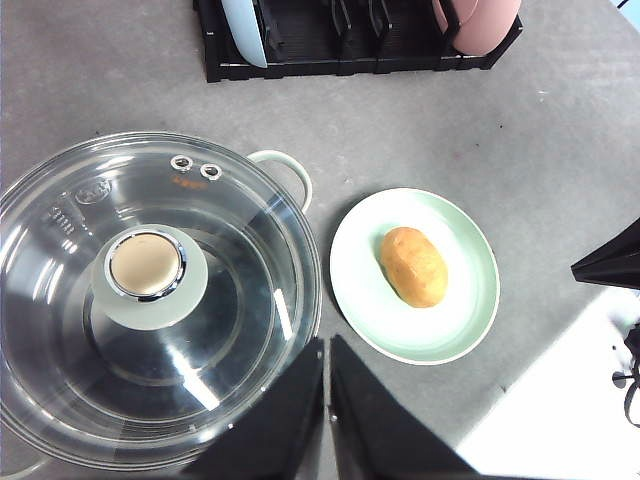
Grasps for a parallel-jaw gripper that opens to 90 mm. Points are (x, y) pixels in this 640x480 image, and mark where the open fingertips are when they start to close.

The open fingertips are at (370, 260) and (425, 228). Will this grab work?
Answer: Yes

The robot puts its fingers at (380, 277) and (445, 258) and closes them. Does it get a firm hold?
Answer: Yes

